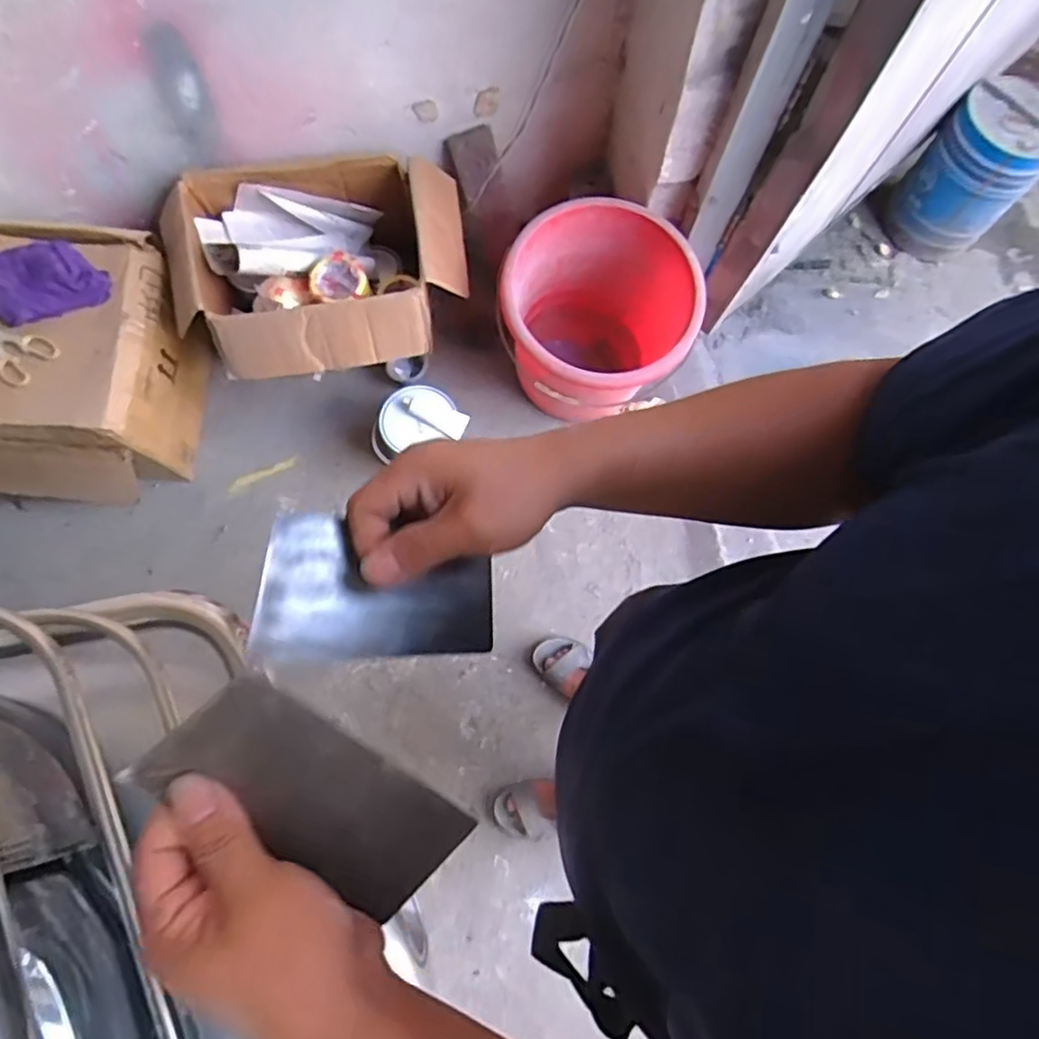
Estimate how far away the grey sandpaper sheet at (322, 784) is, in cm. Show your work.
Edge pixels: (186, 719), (427, 879)
Actual size: about 12.7 cm
Apparent size = sqrt((427 - 186)^2 + (879 - 719)^2) = 289 px
Focal length: about 660 px
Distance from the camera = focal length * actual size / apparent size = 660 * 12.7 / 289 = 29.0 cm
